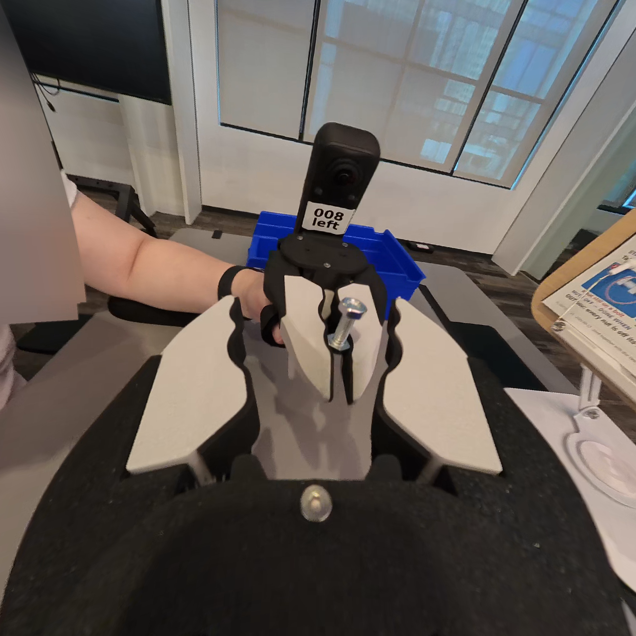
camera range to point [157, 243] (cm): 34
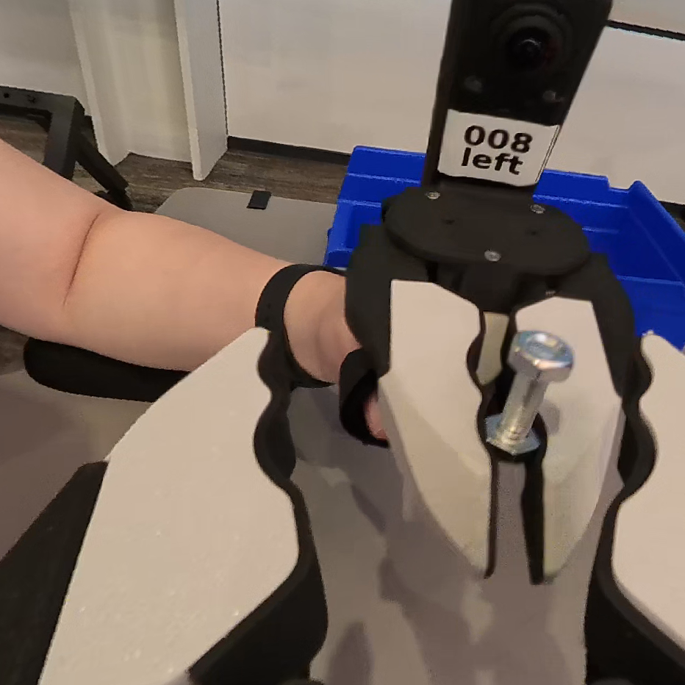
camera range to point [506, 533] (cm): 33
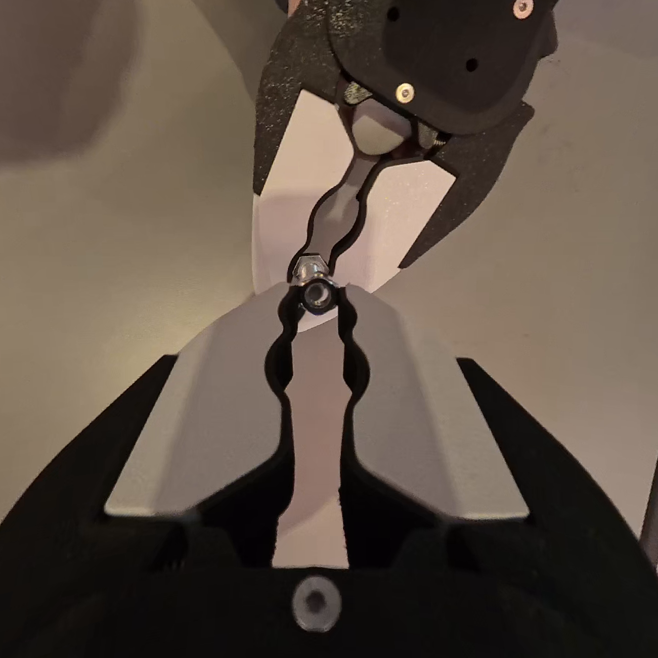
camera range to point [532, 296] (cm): 31
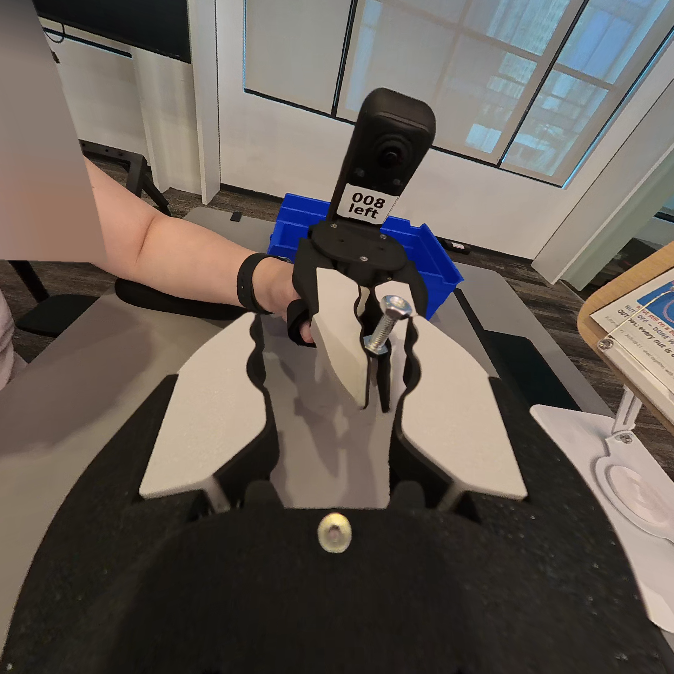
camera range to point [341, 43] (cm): 204
